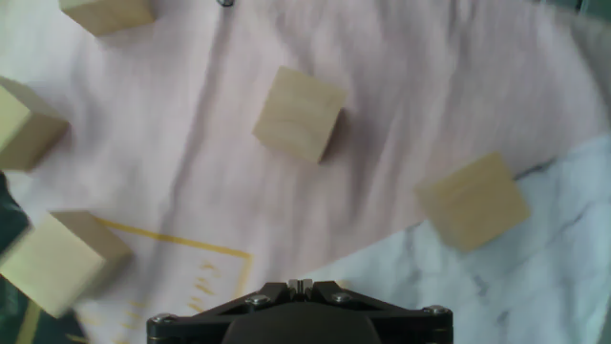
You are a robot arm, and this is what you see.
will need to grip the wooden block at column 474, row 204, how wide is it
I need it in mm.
71 mm

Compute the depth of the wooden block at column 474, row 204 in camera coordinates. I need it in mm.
337 mm

